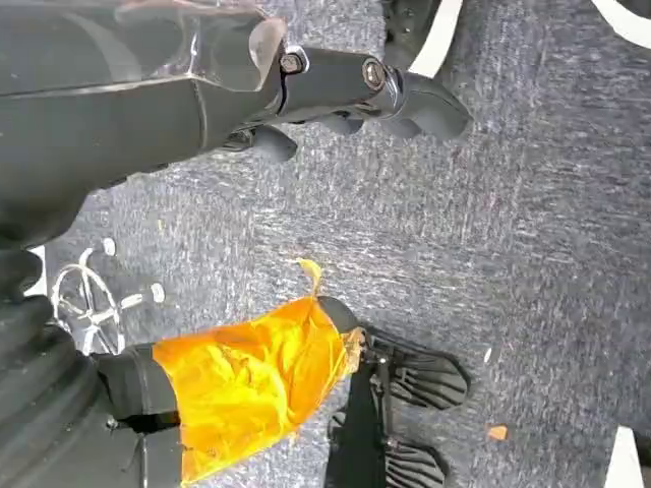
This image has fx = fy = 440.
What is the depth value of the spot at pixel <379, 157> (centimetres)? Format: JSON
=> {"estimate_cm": 71.0}
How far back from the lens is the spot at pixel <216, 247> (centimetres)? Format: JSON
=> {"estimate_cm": 96.0}
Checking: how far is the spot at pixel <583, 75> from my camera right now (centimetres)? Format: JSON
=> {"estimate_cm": 53.3}
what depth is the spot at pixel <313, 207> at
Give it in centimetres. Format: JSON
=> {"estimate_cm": 79.8}
